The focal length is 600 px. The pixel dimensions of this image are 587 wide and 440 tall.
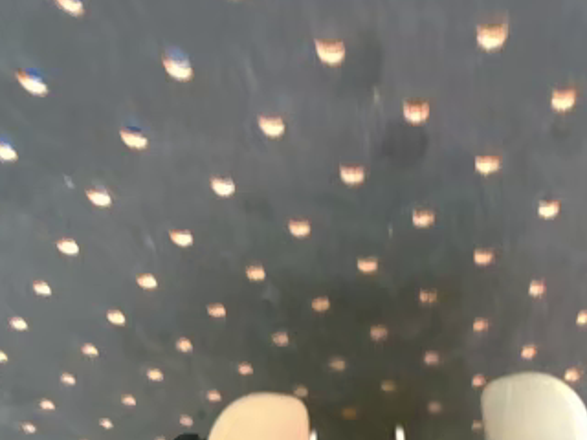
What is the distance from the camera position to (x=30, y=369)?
0.173m

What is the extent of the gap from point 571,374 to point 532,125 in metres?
0.087

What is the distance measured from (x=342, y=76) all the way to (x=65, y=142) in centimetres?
5.4

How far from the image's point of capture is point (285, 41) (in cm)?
10.0

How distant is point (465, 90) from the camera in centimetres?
10.1

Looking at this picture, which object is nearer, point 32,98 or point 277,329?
point 32,98

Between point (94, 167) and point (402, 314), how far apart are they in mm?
76

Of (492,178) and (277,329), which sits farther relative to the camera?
(277,329)

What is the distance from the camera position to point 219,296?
145 millimetres

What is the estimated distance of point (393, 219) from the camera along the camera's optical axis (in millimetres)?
123

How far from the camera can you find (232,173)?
11.9cm

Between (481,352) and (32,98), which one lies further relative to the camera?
(481,352)

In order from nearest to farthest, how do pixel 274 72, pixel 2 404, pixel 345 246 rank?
pixel 274 72 < pixel 345 246 < pixel 2 404

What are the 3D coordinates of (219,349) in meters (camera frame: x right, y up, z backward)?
(-0.019, -0.034, -0.159)

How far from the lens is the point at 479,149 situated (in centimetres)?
10.9

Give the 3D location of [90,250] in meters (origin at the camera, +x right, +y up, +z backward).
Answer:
(-0.043, -0.007, -0.136)

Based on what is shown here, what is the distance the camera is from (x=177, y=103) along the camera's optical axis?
110 millimetres

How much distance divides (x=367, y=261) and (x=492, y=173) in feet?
0.113

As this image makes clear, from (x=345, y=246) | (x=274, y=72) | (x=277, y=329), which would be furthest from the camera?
(x=277, y=329)

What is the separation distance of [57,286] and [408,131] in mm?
90

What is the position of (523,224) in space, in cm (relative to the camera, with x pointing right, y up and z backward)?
(4.8, -0.1, -12.0)

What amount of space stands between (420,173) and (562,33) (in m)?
0.036

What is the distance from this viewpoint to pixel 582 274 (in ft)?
0.420
